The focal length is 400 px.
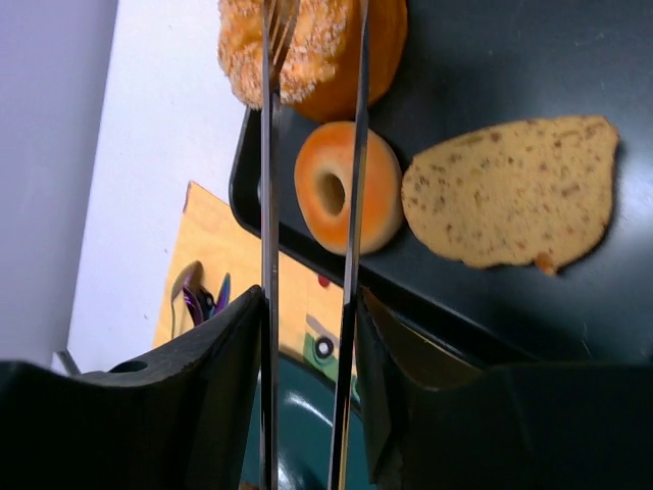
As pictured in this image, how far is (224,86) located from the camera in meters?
0.415

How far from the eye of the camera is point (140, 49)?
1.773ft

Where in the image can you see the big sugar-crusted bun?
(317, 51)

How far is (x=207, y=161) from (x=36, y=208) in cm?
39.5

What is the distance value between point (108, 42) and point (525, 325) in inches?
27.43

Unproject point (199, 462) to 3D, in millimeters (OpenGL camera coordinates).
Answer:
(-24, -40, -74)

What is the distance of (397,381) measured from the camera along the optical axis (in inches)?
2.70

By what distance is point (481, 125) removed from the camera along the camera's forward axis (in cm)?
24.4

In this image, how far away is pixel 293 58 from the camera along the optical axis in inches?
9.46

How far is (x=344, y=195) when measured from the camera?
28.2 centimetres

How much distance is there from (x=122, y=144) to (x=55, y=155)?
142mm

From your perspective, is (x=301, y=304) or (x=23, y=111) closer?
(x=301, y=304)

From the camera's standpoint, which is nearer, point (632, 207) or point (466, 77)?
point (632, 207)

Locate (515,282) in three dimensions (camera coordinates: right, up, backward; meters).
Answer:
(0.110, -0.018, -0.232)

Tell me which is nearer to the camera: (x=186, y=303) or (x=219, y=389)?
(x=219, y=389)

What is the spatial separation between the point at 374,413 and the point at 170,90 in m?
0.504

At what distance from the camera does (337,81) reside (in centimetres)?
25.2

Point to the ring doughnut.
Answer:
[344, 189]

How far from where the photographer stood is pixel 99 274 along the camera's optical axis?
636mm
